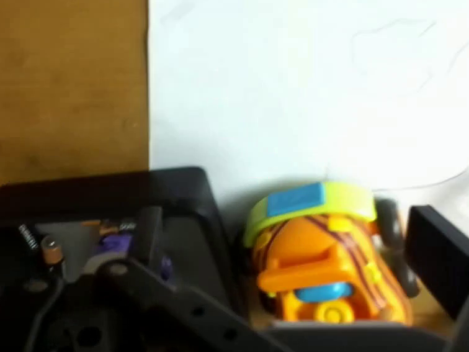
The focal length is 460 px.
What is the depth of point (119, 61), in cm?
22.9
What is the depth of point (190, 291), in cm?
9.9
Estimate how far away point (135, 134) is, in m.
0.257
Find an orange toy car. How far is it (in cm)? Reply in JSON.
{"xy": [328, 256], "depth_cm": 22.1}
